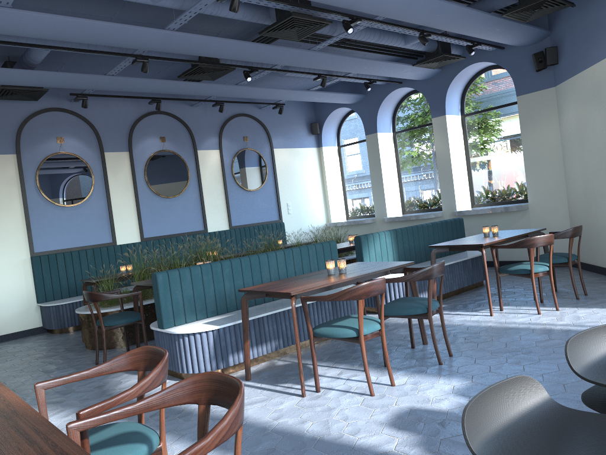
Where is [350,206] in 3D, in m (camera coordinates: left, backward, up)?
(-1.08, -11.86, 0.47)

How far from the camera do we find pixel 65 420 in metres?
3.89

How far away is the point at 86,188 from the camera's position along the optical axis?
837 cm

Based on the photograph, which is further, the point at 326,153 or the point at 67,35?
the point at 326,153

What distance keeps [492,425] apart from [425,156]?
30.7 feet

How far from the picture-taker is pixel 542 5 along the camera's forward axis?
639 centimetres

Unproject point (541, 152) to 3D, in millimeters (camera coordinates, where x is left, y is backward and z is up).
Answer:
(-3636, -7990, 1140)

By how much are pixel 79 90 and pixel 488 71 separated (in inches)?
268

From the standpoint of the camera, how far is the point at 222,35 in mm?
7362

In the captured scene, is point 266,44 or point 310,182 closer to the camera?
point 266,44

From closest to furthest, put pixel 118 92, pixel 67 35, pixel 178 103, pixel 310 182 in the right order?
pixel 67 35, pixel 118 92, pixel 178 103, pixel 310 182

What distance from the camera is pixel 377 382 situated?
3883mm

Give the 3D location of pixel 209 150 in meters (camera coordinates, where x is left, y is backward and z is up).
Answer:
(1.76, -9.87, 1.44)

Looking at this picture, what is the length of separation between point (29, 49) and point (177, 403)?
6.01m

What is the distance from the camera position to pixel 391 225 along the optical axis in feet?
34.1

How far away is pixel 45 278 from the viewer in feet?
25.7

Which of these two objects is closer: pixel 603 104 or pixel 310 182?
pixel 603 104

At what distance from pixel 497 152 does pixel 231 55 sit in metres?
4.98

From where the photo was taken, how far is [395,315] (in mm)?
4156

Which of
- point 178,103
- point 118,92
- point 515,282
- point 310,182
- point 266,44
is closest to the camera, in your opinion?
point 266,44

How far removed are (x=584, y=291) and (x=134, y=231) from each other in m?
6.72

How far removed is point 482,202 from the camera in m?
9.39

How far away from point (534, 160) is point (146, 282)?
236 inches
